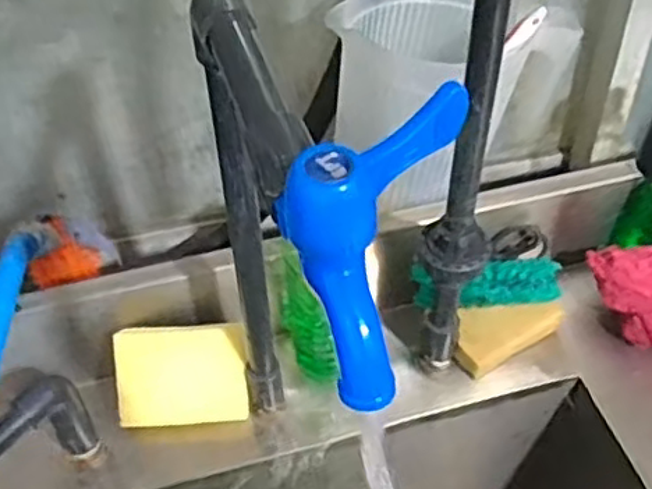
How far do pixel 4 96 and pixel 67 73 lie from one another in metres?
0.05

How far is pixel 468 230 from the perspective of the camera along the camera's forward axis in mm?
558

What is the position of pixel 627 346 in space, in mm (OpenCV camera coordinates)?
(265, 90, 680)

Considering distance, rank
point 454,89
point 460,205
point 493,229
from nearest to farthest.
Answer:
point 454,89 < point 460,205 < point 493,229

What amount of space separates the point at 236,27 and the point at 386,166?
0.511 feet

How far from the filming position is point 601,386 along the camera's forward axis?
65.4 cm

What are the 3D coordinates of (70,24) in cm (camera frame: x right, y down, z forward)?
(-19.1, -16.4, 61.5)

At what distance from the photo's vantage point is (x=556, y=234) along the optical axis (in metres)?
0.71

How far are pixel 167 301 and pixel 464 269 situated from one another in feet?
0.77

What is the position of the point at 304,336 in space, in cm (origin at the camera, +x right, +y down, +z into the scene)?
(-1.7, 7.6, 64.4)

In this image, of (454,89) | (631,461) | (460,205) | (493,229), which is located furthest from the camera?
(493,229)

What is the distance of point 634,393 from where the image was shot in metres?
0.65

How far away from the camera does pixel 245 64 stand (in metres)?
0.35

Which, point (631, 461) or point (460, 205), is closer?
point (460, 205)

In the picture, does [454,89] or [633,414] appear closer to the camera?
[454,89]

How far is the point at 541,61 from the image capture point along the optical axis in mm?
649

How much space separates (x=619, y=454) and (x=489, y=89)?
1.078 ft

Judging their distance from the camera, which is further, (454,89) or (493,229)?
(493,229)

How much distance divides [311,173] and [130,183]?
51.3cm

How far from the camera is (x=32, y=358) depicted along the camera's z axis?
64.2cm

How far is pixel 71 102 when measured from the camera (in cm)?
66.1

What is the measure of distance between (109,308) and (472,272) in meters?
0.28

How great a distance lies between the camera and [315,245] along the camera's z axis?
254mm
